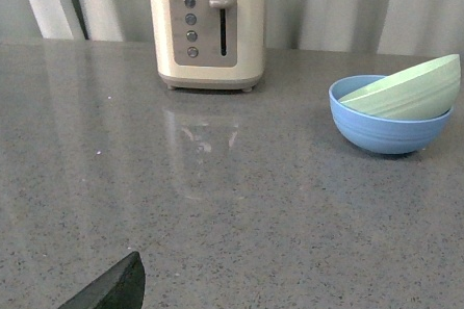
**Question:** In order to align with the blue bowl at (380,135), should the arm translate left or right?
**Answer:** right

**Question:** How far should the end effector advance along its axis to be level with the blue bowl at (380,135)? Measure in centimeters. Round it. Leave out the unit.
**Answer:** 31

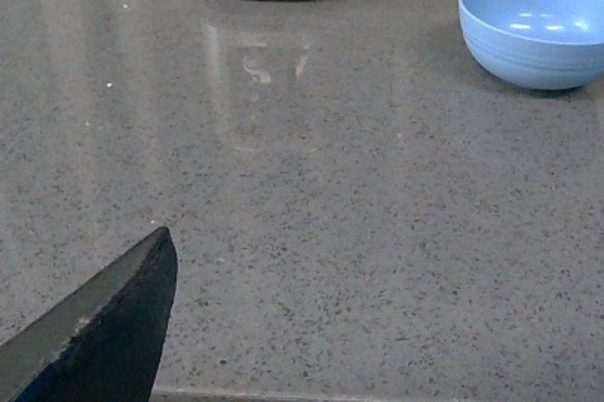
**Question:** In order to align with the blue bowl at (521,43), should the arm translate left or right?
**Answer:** right

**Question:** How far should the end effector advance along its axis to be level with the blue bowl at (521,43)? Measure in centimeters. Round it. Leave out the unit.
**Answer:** 29

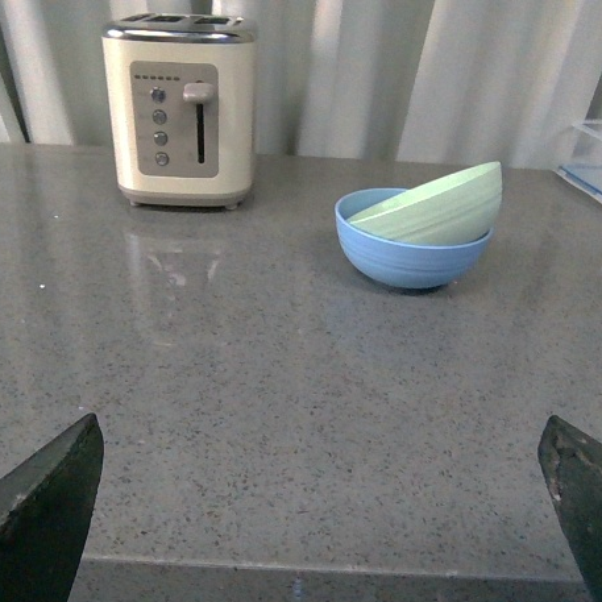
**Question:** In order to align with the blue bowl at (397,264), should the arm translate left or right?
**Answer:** right

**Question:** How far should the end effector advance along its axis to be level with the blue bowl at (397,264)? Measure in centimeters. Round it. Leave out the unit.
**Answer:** 31

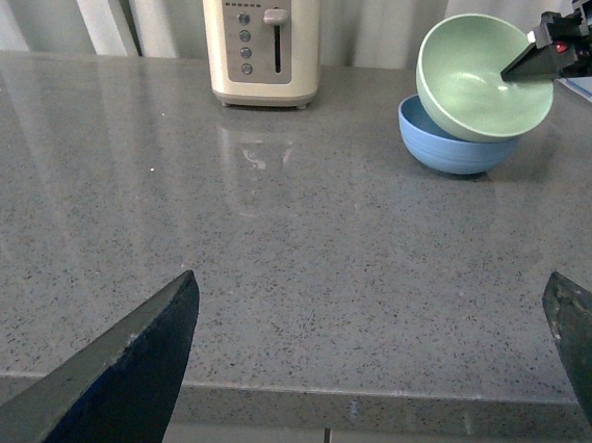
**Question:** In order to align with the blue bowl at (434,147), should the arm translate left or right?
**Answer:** right

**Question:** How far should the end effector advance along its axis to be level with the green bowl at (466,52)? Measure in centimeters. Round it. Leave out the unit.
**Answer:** 39

